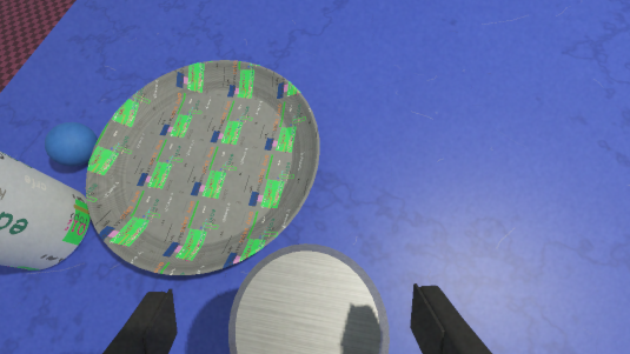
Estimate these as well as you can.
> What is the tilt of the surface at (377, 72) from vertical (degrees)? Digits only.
90
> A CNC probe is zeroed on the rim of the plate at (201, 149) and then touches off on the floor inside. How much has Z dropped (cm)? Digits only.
1.8
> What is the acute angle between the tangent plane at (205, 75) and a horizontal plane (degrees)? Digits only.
36
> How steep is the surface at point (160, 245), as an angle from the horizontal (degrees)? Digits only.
33
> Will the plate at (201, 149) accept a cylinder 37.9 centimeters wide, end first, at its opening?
no
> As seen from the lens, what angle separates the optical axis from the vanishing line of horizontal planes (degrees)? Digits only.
67
